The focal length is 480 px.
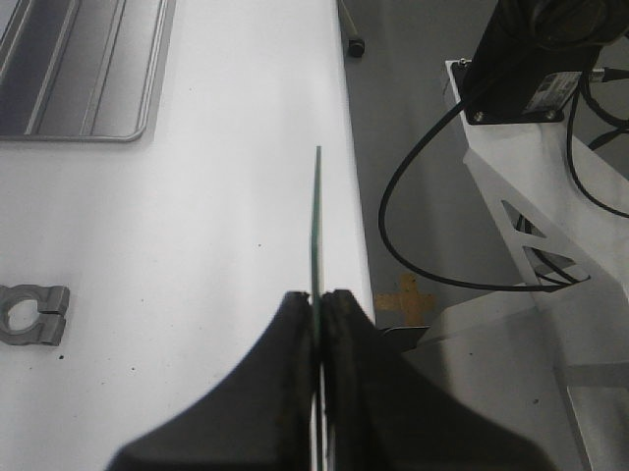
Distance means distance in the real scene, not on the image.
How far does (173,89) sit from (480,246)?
105.1cm

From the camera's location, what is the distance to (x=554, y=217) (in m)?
0.428

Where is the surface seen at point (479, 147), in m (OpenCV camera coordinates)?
(0.151, -0.061, 0.445)

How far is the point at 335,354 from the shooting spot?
9.4 centimetres

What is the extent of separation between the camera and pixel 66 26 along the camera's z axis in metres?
0.484

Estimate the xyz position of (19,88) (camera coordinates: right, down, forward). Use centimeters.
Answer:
(-26.7, -11.3, 43.7)

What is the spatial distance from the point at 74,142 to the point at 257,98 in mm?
164

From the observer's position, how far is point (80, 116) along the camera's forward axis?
42.6 cm

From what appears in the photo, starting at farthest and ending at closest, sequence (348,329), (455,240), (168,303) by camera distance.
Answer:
(455,240) > (168,303) > (348,329)

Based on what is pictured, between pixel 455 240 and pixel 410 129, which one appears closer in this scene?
pixel 455 240

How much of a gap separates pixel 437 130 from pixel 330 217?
0.373 ft

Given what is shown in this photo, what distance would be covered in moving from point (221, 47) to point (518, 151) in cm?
30.6

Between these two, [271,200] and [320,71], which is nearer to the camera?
[271,200]

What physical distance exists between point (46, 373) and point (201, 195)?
165 mm

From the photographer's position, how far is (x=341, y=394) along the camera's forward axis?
8.4cm

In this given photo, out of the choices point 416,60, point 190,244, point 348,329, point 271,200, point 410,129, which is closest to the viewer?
point 348,329

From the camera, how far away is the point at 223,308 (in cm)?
34.8

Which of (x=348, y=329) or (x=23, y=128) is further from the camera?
(x=23, y=128)

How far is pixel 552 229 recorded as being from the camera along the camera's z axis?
0.435 metres

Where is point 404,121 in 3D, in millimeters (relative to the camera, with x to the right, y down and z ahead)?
(284, -295, 1536)

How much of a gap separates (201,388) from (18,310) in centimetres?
14.0

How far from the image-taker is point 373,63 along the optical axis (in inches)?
65.56

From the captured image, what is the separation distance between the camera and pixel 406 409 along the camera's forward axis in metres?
0.068
